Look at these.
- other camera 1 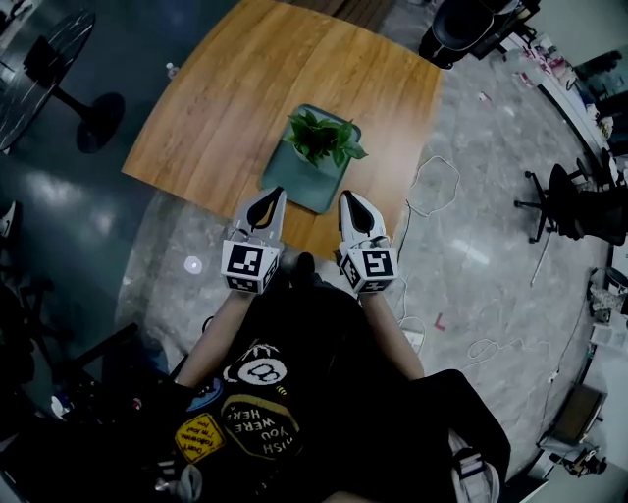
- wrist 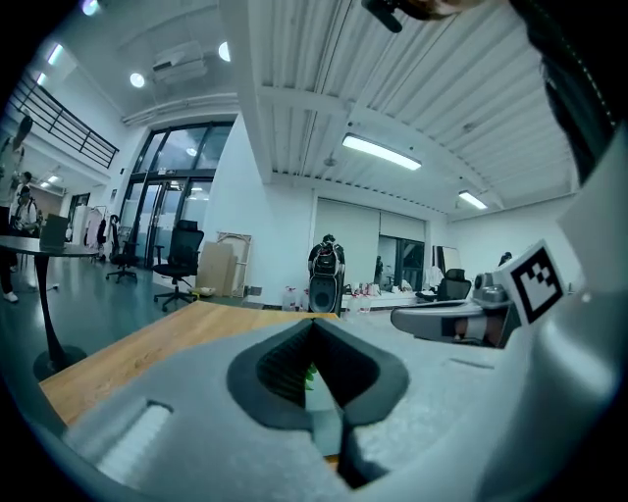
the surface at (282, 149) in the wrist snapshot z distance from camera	7 ft
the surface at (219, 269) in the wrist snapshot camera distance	8 ft
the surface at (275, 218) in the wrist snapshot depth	10 ft
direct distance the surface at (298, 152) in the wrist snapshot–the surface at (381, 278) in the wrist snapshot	12 ft
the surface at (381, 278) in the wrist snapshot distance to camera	13 ft
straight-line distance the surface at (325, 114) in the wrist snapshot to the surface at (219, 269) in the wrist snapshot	10 ft
